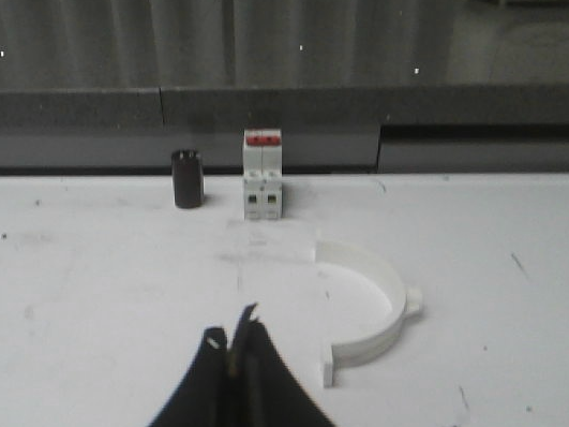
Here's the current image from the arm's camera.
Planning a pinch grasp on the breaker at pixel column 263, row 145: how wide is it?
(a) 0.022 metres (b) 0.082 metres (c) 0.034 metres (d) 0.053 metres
(c) 0.034 metres
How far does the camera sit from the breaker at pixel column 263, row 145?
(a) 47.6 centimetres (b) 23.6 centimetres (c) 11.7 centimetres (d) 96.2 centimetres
(a) 47.6 centimetres
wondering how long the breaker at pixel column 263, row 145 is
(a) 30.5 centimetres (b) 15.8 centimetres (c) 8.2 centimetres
(c) 8.2 centimetres
